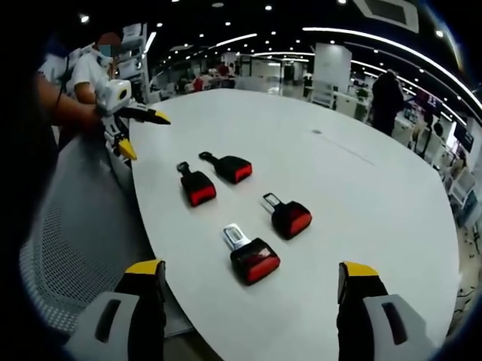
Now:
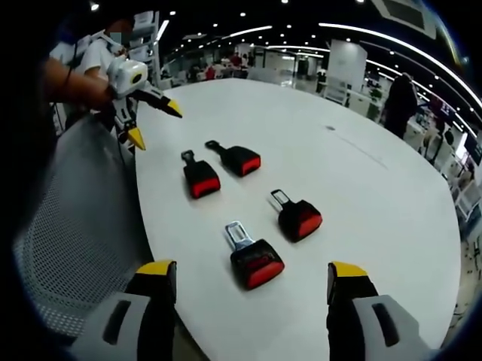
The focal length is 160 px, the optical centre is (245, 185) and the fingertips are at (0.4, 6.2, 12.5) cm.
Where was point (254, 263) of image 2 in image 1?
[252, 260]
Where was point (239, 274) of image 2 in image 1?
[239, 271]
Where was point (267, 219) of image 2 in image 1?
[261, 221]
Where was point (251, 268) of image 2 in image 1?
[249, 264]
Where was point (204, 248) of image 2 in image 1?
[205, 251]
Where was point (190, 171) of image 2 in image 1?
[186, 182]
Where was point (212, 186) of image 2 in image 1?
[209, 194]
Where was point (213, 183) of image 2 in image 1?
[209, 191]
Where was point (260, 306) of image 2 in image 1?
[260, 300]
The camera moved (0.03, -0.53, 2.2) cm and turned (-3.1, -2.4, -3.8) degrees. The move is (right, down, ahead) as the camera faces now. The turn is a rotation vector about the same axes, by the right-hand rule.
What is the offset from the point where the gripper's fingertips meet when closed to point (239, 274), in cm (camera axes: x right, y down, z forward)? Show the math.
Same point in image 1: (239, 271)
Lens distortion: too large to triangulate
Depth by eye ≈ 17.2 cm
Right of the camera ≈ -0.8 cm
Down from the camera ≈ 10.8 cm
From the fingertips = (right, down, depth) - fingertips = (-0.8, 10.8, 17.2) - (0.4, 6.2, 12.5) = (-1.2, 4.6, 4.7) cm
Between the fingers? no
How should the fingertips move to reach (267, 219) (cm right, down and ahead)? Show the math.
Same point in image 1: (261, 221)
Lens distortion: small
Without the rotation = (261, 221) rotated by (3.1, 2.4, 3.8) degrees = (265, 213)
Parallax in y = 213 - 219 = -6 px, too small to triangulate
Depth by eye ≈ 23.7 cm
Right of the camera ≈ 3.3 cm
Down from the camera ≈ 5.2 cm
From the fingertips = (right, down, depth) - fingertips = (3.3, 5.2, 23.7) - (0.4, 6.2, 12.5) = (2.9, -1.0, 11.2) cm
Between the fingers? no
